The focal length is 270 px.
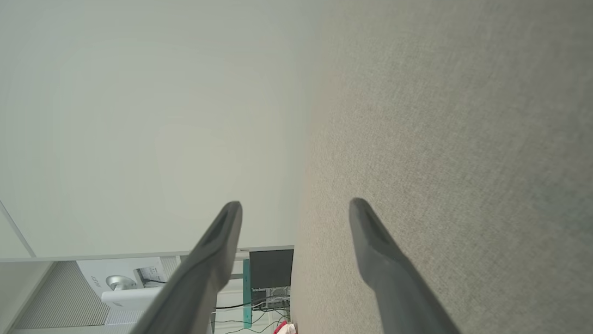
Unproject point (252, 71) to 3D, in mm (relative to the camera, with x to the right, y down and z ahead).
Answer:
(-114, -247, 714)

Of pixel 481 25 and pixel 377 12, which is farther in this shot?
pixel 377 12

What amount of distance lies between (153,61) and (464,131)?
28.44 inches

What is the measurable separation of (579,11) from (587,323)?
10.9 cm

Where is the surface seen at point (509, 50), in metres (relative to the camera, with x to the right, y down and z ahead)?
(0.090, -0.049, 0.115)

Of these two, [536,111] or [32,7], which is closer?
[536,111]

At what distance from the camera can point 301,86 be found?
2.477 ft

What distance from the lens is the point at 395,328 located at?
0.065 m

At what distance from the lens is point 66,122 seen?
695 millimetres

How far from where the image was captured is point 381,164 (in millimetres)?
205

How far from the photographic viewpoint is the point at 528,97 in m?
0.108

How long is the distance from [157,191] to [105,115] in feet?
0.862

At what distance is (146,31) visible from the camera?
0.632 meters

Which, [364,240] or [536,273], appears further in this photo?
[536,273]

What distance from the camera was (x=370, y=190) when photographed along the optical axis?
22.2 cm

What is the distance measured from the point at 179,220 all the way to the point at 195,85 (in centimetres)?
47.1

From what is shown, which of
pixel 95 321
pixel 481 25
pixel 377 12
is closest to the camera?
pixel 481 25

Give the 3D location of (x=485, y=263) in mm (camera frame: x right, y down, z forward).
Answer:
(92, 47, 127)

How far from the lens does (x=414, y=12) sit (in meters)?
0.172

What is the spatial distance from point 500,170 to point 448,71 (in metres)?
0.059

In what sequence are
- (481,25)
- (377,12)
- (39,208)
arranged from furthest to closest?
(39,208)
(377,12)
(481,25)

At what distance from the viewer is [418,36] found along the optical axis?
0.168 metres

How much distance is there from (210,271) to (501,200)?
0.413 ft
